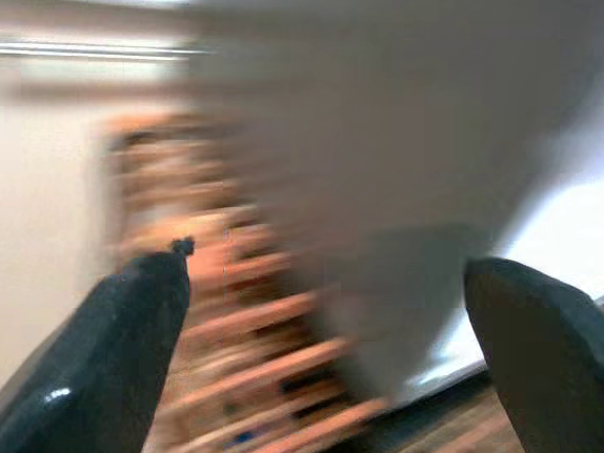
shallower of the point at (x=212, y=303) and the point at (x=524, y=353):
The point at (x=524, y=353).
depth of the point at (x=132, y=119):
49.0 cm.
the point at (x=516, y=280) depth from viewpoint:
8.2 cm.
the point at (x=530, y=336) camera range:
7.6 cm.
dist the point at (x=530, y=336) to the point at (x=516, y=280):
1.1 cm.
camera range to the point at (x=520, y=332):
8.0 cm.
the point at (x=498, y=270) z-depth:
8.9 cm.
